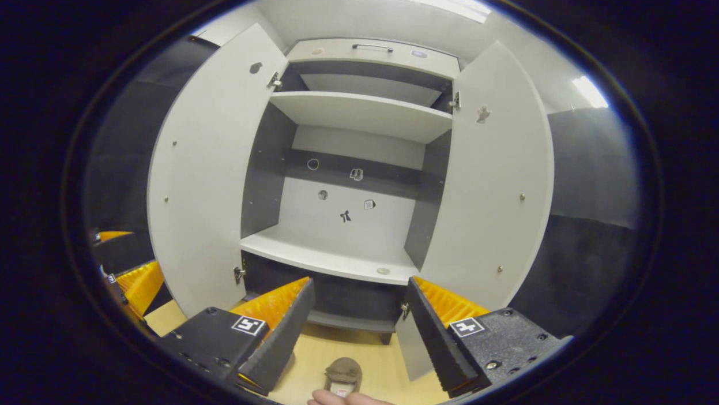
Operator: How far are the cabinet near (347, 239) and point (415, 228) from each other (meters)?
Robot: 0.250 meters.
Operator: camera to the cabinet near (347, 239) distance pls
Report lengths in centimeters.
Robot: 66.8 centimeters.
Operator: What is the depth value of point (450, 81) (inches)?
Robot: 13.9 inches.
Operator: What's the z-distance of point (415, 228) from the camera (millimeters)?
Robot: 579 millimeters.
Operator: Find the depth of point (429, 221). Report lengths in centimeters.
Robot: 47.1 centimeters.
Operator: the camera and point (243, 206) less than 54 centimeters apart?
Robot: Yes.
